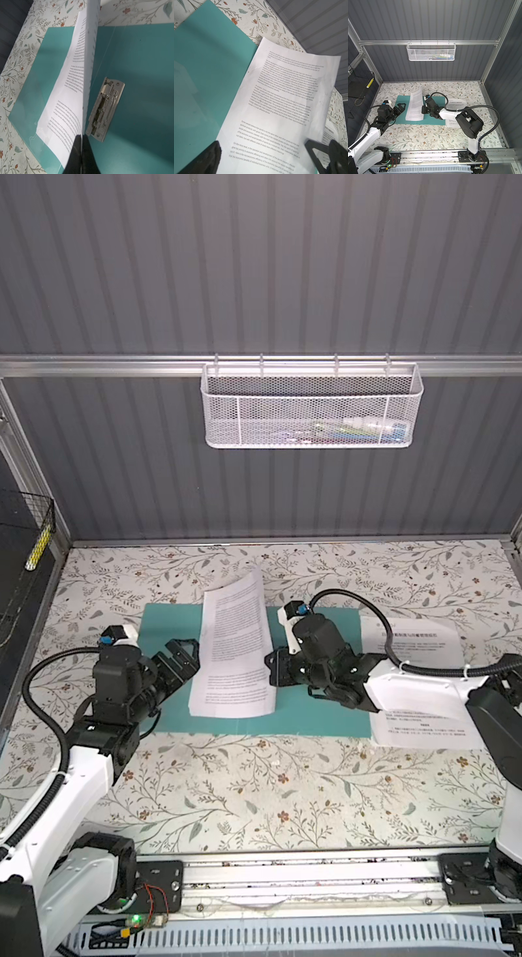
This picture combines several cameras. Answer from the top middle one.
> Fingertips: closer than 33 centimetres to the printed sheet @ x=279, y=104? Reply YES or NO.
YES.
